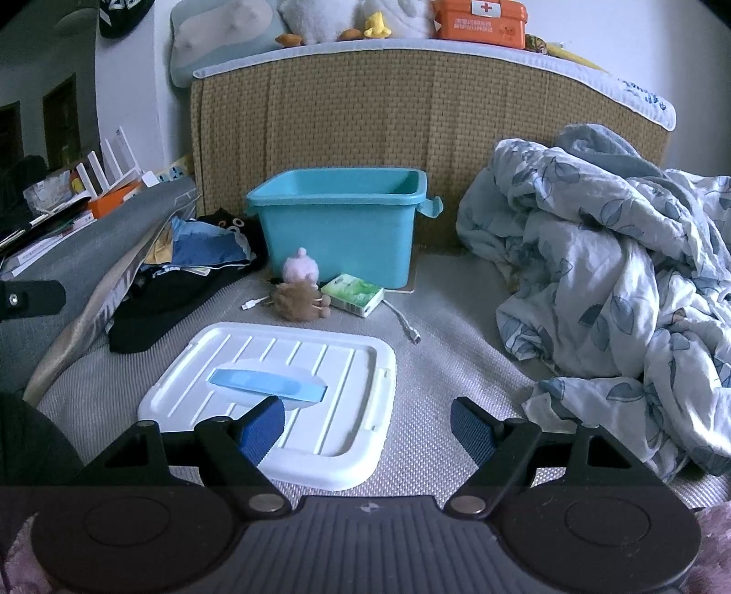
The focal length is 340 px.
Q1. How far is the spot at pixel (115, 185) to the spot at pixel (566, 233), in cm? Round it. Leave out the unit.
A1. 87

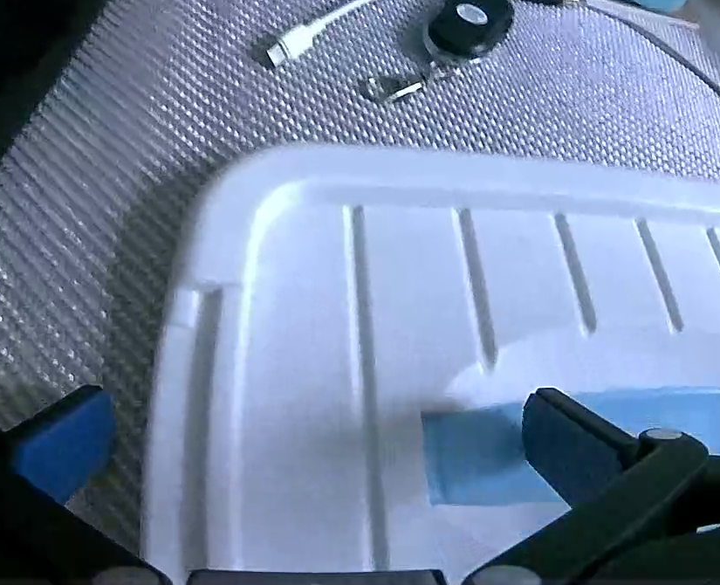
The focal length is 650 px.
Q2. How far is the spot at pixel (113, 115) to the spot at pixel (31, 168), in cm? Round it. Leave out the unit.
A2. 3

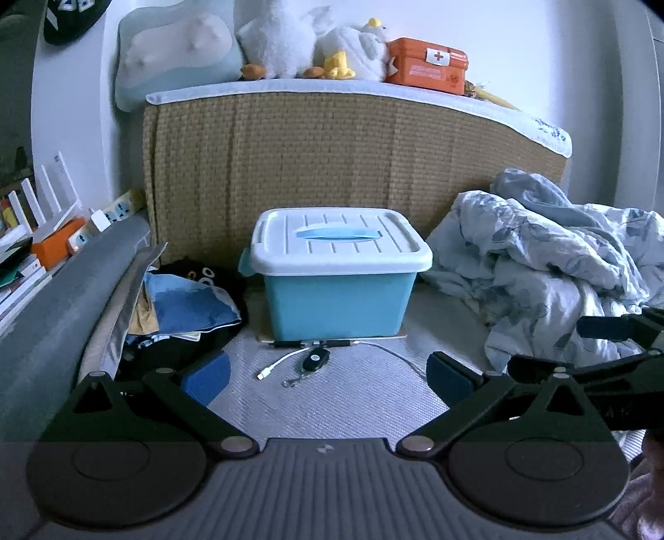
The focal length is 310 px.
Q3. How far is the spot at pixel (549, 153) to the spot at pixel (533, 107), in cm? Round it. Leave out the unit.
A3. 23

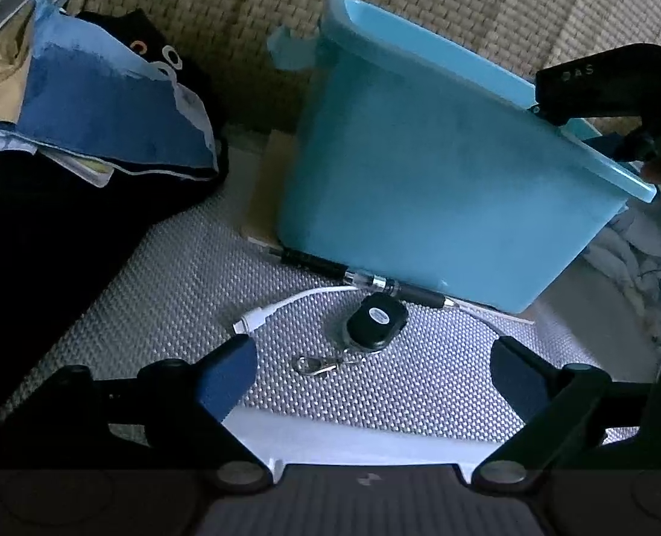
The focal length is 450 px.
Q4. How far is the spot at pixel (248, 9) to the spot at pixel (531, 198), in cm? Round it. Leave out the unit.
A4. 32

